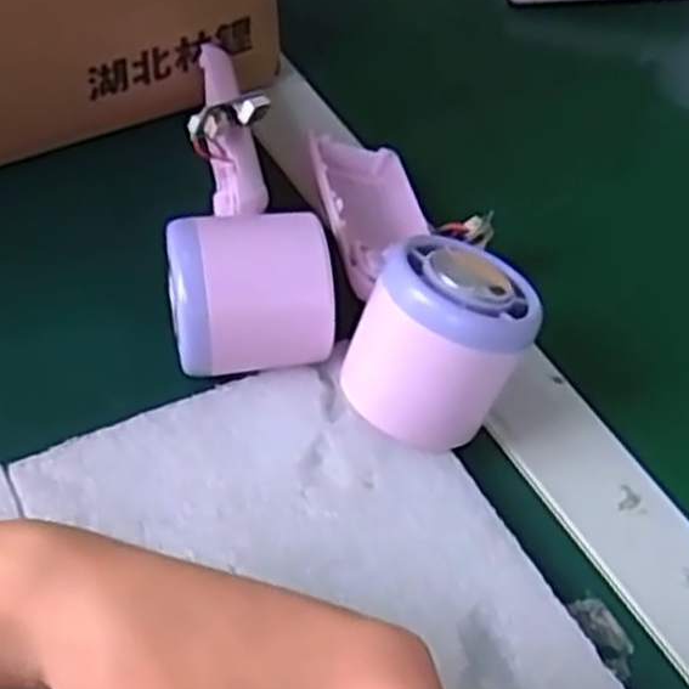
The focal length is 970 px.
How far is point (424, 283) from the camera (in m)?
0.344
